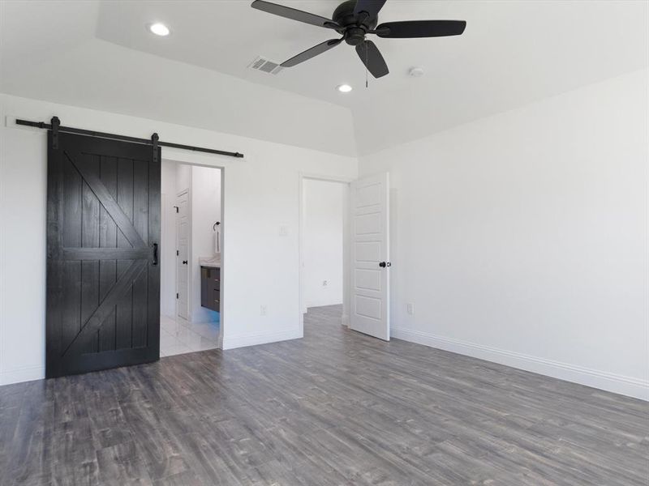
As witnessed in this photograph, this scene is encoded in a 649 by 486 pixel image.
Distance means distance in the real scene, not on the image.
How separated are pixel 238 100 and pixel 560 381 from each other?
4201 millimetres

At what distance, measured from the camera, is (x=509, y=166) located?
12.3ft

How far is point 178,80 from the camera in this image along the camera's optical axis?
3621mm

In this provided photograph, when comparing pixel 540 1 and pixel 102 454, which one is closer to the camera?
pixel 102 454

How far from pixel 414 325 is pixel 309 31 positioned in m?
3.49

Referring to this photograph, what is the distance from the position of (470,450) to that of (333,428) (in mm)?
834

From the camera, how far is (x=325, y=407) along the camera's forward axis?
2.76 meters

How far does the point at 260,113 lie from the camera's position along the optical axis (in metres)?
4.32

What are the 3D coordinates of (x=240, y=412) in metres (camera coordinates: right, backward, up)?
(-0.61, -2.67, -1.23)

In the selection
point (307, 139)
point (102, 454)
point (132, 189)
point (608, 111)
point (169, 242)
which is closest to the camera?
point (102, 454)

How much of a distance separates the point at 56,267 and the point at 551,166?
184 inches

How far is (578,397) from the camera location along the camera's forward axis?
9.61 ft

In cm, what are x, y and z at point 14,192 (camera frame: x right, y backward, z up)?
(-274, -327, 45)

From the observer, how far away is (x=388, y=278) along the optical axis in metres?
4.82

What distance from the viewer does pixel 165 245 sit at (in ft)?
22.0

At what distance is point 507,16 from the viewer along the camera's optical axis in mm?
2811

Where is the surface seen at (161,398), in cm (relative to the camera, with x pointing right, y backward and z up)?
(-128, -292, -123)

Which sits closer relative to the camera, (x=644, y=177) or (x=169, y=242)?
(x=644, y=177)

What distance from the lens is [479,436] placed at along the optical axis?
7.61 feet

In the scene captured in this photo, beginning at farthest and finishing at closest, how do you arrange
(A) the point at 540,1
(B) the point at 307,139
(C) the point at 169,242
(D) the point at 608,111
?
(C) the point at 169,242 > (B) the point at 307,139 > (D) the point at 608,111 > (A) the point at 540,1

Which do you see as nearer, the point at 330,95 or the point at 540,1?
the point at 540,1

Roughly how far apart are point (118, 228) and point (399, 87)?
10.7 feet

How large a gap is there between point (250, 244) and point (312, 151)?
1595 mm
